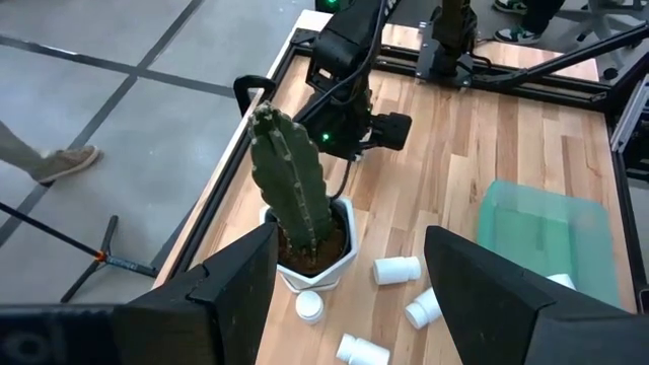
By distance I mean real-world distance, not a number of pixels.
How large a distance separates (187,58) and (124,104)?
486mm

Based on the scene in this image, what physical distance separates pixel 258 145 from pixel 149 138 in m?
1.761

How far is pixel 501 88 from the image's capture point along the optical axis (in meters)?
0.759

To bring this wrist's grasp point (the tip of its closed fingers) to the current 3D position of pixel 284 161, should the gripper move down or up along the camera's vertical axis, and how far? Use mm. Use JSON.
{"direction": "up", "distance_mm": 40}

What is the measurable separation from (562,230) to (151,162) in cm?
174.1

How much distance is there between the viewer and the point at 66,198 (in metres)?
1.596

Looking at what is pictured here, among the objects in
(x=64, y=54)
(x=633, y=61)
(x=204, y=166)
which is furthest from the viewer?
(x=64, y=54)

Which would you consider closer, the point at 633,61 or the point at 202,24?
the point at 633,61

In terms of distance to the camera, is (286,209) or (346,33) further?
(346,33)

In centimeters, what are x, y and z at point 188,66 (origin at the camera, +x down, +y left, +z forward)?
(-74.6, 86.9, 204.7)

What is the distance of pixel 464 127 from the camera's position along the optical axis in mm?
716

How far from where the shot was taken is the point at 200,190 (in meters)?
1.602

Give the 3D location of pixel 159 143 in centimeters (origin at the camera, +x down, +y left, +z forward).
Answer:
(-22.5, 89.4, 175.1)

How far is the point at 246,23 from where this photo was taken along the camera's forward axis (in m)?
2.255

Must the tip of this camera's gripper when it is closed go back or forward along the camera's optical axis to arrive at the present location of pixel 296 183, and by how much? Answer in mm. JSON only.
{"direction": "forward", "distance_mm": 207}

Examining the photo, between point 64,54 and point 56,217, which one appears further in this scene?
point 64,54

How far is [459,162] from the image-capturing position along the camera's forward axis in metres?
0.669

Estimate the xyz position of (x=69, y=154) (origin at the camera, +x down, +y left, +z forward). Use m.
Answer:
(-0.159, 1.326, 1.675)

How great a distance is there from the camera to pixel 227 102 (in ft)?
6.174

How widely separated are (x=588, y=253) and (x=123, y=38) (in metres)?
2.708

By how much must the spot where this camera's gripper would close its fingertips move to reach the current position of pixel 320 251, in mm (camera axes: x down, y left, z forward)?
(73, 18, 346)

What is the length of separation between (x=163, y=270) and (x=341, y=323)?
0.309 m

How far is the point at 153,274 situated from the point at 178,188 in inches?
16.90

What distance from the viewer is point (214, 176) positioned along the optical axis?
2.098 ft

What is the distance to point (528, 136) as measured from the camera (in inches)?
27.61

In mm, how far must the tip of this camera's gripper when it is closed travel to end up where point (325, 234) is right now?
341

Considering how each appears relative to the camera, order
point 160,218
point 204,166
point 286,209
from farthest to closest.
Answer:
1. point 204,166
2. point 160,218
3. point 286,209
